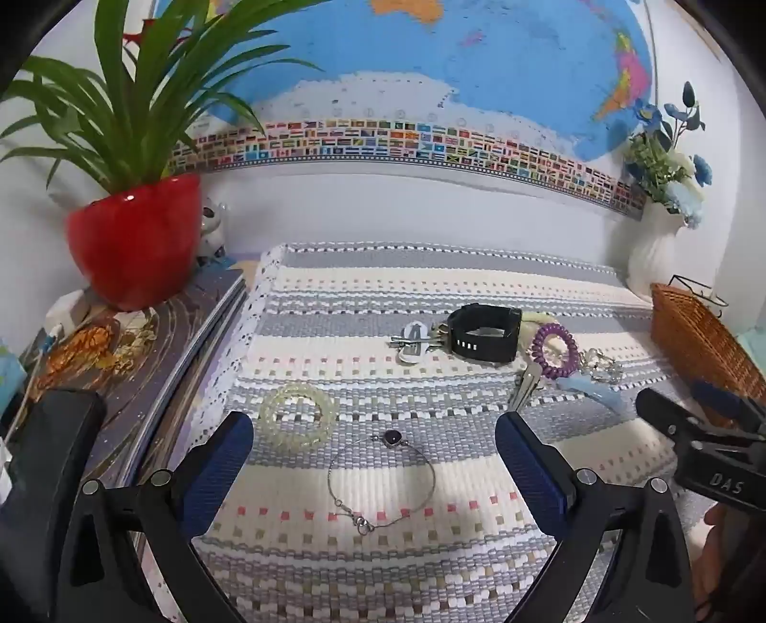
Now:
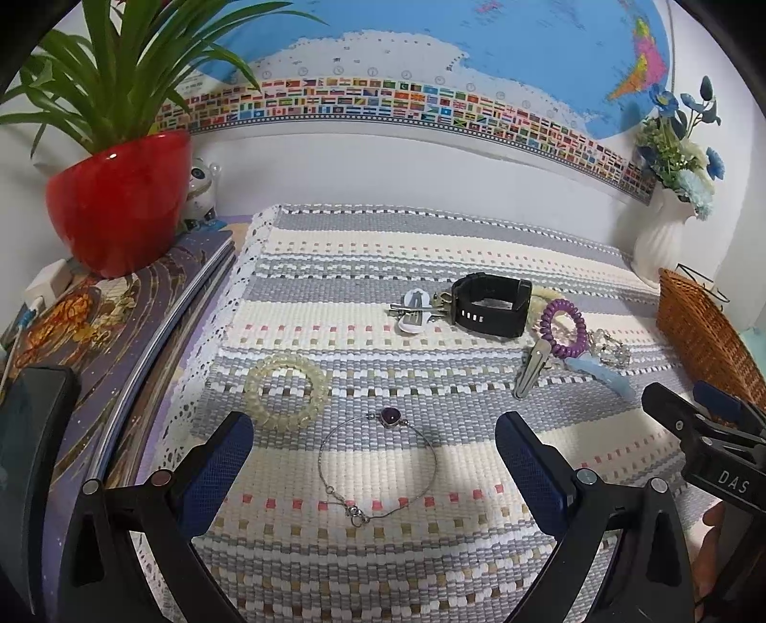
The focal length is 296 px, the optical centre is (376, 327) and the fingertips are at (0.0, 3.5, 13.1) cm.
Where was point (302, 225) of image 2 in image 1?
[308, 263]
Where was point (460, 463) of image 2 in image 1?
[457, 477]
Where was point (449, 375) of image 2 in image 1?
[446, 400]
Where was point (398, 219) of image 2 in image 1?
[398, 254]
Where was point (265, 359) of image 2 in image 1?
[278, 389]
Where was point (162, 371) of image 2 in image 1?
[182, 399]
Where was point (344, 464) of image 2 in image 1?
[351, 480]
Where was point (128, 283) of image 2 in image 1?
[146, 317]
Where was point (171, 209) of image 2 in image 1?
[186, 248]
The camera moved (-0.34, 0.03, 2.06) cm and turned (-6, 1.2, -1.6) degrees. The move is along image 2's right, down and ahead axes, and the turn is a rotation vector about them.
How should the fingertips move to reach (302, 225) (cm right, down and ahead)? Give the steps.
Same point in image 1: (308, 263)
Lens distortion: small
Without the rotation = (308, 263) rotated by (6, -1.2, 1.6) degrees = (302, 227)
Shift in y = 227 - 225 = 2 px, too small to triangulate
Depth ≈ 31.8 cm
Right of the camera ≈ -8.5 cm
Down from the camera ≈ -11.6 cm
Offset = (right, down, depth) - fingertips = (-8.5, -11.6, 31.8) - (0.0, 3.5, 13.1) = (-8.5, -15.1, 18.7) cm
Would the fingertips close on that exact spot? no
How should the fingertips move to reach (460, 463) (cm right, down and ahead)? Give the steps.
Same point in image 1: (457, 477)
Lens distortion: too large to triangulate
Depth ≈ 14.3 cm
Right of the camera ≈ 4.5 cm
Down from the camera ≈ 7.3 cm
Offset = (right, down, depth) - fingertips = (4.5, 7.3, 14.3) - (0.0, 3.5, 13.1) = (4.5, 3.8, 1.2) cm
Would the fingertips close on that exact spot? no
